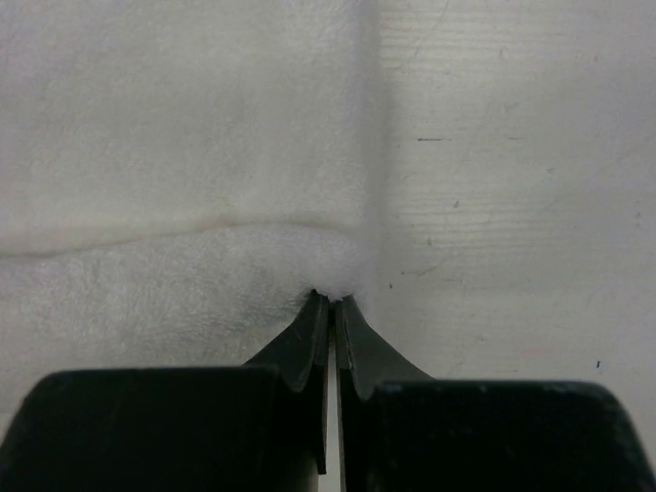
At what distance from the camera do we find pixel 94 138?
0.155 metres

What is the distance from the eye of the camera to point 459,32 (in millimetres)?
145

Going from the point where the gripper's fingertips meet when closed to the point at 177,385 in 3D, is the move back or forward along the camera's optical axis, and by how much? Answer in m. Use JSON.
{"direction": "back", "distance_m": 0.116}

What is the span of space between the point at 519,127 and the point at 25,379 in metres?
0.234

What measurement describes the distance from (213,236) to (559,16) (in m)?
0.152

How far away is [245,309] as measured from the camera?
159 millimetres

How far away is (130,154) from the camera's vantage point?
15.7 centimetres

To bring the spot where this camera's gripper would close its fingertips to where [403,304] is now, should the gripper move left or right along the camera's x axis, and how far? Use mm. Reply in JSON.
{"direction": "right", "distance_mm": 32}

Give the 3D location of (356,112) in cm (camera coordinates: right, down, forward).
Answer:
(0.7, -5.2, 14.9)

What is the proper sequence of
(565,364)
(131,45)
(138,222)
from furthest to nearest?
(565,364) → (138,222) → (131,45)

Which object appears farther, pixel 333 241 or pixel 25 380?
pixel 25 380

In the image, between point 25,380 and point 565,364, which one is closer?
point 25,380

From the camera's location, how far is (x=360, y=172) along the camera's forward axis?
15.7cm

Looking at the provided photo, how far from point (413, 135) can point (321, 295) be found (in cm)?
7.4

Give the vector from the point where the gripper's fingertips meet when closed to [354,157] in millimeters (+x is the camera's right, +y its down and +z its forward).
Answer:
(8, -54, 5)

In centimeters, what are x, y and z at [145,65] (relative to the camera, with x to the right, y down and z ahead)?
(-7.0, -6.8, 14.5)

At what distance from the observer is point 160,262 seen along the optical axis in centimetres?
16.2

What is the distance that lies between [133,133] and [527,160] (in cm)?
15.6

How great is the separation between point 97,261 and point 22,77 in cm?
7.3

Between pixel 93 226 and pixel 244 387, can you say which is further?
pixel 93 226

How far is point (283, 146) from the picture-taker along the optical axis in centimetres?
15.5

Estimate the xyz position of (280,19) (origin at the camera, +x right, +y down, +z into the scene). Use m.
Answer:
(-0.020, -0.081, 0.140)

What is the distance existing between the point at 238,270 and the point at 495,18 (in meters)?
0.132

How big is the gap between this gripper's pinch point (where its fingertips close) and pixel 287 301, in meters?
0.018

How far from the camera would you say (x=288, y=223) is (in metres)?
0.161

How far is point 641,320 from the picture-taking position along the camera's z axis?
188 millimetres

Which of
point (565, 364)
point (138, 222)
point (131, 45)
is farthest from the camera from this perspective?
point (565, 364)
